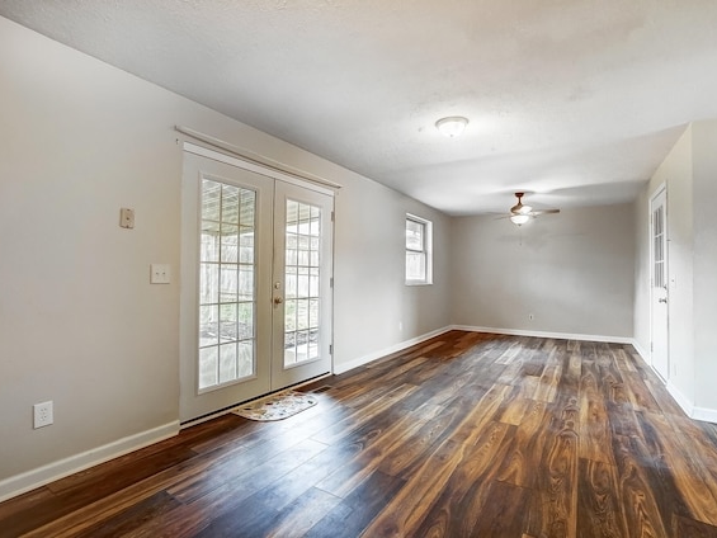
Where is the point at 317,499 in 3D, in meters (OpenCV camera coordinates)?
(-0.21, 1.18, 1.89)

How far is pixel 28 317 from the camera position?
197cm

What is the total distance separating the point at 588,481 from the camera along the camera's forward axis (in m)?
2.07

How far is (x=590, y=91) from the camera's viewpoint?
255 centimetres

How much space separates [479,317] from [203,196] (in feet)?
20.6

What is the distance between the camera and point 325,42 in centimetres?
205

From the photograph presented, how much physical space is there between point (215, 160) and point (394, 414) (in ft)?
8.30

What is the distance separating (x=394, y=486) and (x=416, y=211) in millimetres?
4824

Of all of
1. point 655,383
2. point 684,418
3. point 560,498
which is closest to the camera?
point 560,498

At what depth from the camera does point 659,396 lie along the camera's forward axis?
11.6 feet

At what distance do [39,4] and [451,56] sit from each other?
83.9 inches

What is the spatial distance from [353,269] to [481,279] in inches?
159

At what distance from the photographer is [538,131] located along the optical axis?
325 cm

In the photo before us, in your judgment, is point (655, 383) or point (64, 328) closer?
point (64, 328)

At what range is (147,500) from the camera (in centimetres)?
187

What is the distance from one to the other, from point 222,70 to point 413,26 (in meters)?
1.23

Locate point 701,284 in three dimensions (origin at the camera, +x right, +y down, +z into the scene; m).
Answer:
(2.77, 0.13, 2.98)

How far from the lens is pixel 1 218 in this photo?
1886mm

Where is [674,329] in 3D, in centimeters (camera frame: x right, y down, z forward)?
(306, 58, 357)

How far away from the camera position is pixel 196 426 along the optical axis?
109 inches

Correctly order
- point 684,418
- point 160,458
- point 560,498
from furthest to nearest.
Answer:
point 684,418
point 160,458
point 560,498

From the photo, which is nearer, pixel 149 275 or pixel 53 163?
pixel 53 163

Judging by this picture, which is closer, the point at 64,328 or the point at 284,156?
the point at 64,328
